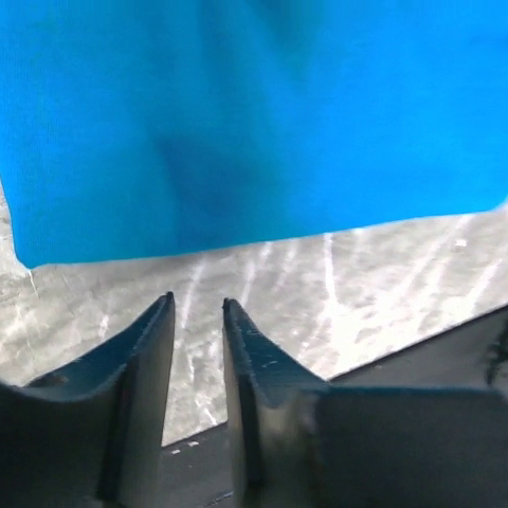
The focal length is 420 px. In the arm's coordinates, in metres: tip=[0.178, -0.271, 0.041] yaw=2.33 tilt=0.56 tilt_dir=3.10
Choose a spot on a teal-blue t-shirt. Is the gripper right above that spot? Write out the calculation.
Teal-blue t-shirt: pixel (163, 127)
Going straight down, the gripper lands at: (170, 265)
Gap right in the image ≈ -0.002 m
Gap up in the image ≈ 0.059 m
Image right, in the arm's axes = (cos(yaw), sin(yaw)) = (cos(2.33), sin(2.33)) = (-0.688, 0.725)
Image up, in the arm's axes = (-sin(yaw), cos(yaw)) = (-0.725, -0.688)
Move = gap right · image right + gap up · image up = -0.002 · (-0.688, 0.725) + 0.059 · (-0.725, -0.688) = (-0.041, -0.042) m
New position = tip + move = (0.178, -0.271) + (-0.041, -0.042) = (0.137, -0.313) m
Length of the move = √((-0.041)² + (-0.042)²) = 0.059 m
Lined up (within 0.02 m)? 0.059 ≥ 0.02, so no
